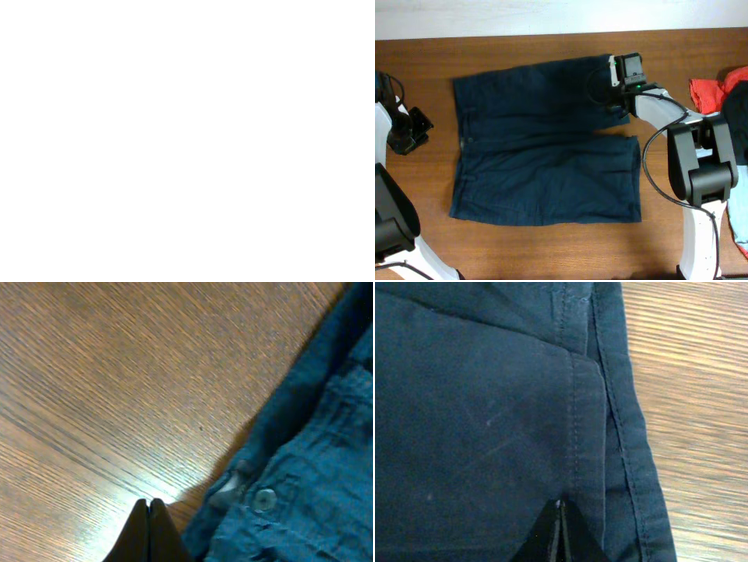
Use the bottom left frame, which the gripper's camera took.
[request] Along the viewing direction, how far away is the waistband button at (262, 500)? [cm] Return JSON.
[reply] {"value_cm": 18.6}
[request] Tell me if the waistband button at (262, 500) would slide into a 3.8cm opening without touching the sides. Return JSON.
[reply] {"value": true}
